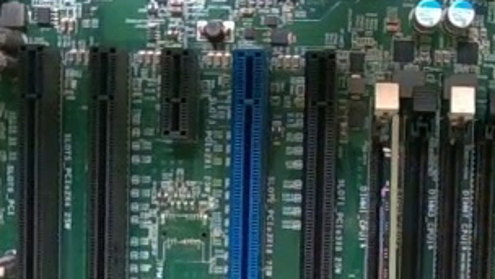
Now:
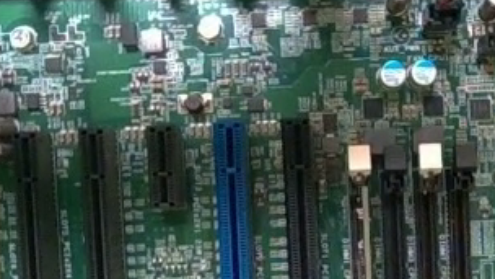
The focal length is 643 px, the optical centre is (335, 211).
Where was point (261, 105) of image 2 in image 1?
[285, 38]
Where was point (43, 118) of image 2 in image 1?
[53, 34]
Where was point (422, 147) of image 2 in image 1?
[454, 90]
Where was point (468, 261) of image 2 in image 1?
[492, 220]
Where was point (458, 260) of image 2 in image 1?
[482, 217]
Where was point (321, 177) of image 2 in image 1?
[343, 119]
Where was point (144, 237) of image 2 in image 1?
[150, 169]
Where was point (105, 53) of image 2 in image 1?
out of view
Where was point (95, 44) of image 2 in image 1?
out of view
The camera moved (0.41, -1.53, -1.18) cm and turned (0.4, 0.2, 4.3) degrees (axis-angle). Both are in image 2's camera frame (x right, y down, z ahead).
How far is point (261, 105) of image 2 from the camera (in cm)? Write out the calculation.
Same point in image 1: (285, 38)
Lens distortion: small
Corrected for the turn = (285, 38) rotated by (-0.4, -0.2, -4.3) degrees = (270, 47)
Parallax in y = 47 - 105 = -58 px
Pixels from centre = 47 - 211 = -164 px
Depth = (focal length * move down - pixels from centre * move ahead) / parallax = (643 * (-1.53) - (-164) * (-1.18)) / (-58) = (-983.79 - 193.52) / (-58) = -1177.31 / (-58) = 20.3 cm
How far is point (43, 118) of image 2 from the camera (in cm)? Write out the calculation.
Same point in image 1: (53, 34)
Lens distortion: small
Corrected for the turn = (53, 34) rotated by (-0.4, -0.2, -4.3) degrees = (39, 60)
Parallax in y = 60 - 118 = -58 px
Pixels from centre = 60 - 211 = -151 px
Depth = (focal length * move down - pixels from centre * move ahead) / parallax = (643 * (-1.53) - (-151) * (-1.18)) / (-58) = (-983.79 - 178.18) / (-58) = -1161.97 / (-58) = 20.0 cm
